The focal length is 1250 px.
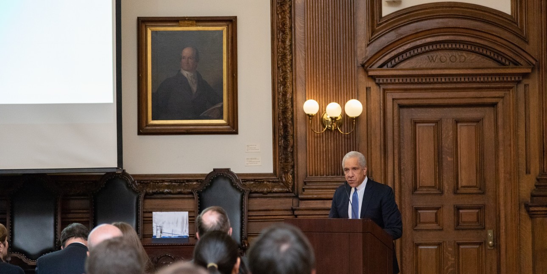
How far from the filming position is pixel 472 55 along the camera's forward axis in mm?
14117

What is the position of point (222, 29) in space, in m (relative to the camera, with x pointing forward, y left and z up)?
(14.41, 0.58, 1.24)

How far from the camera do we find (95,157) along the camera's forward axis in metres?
13.1

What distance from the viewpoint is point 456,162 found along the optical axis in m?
14.2

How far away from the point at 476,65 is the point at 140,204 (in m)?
4.07

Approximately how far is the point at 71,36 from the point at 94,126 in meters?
0.97

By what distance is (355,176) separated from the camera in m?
10.6

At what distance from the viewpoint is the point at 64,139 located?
517 inches

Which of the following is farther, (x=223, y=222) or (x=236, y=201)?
(x=236, y=201)

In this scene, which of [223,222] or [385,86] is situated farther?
[385,86]

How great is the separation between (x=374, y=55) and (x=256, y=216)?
2.24 meters

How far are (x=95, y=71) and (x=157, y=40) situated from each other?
144cm

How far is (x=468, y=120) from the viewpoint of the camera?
14.2 m

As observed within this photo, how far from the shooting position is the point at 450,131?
560 inches

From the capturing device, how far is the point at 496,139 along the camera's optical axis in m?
14.2

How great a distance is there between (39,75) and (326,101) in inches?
126

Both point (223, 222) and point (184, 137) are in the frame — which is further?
point (184, 137)

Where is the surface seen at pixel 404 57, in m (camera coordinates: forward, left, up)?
(14.10, -1.47, 0.89)

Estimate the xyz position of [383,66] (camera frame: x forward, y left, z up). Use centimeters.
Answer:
(1413, -124, 80)

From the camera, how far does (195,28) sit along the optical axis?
14.4 m

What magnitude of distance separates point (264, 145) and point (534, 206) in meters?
3.10
